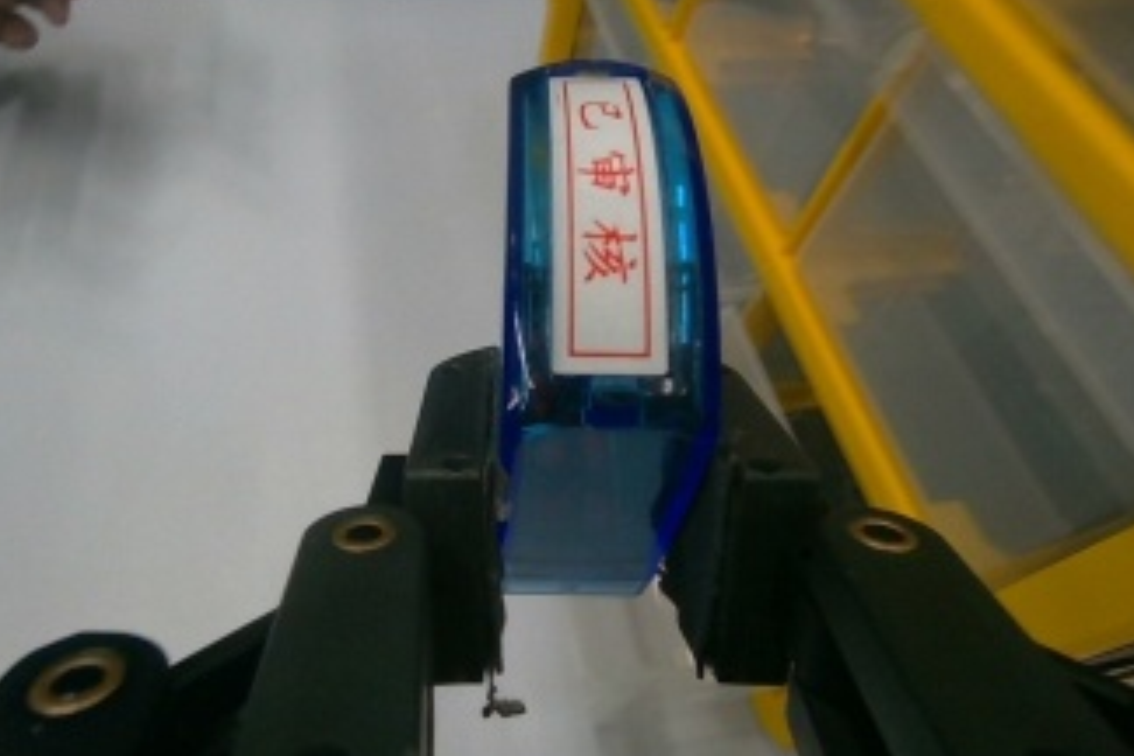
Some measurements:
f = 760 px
The white label is approximately 1.1 cm in width.
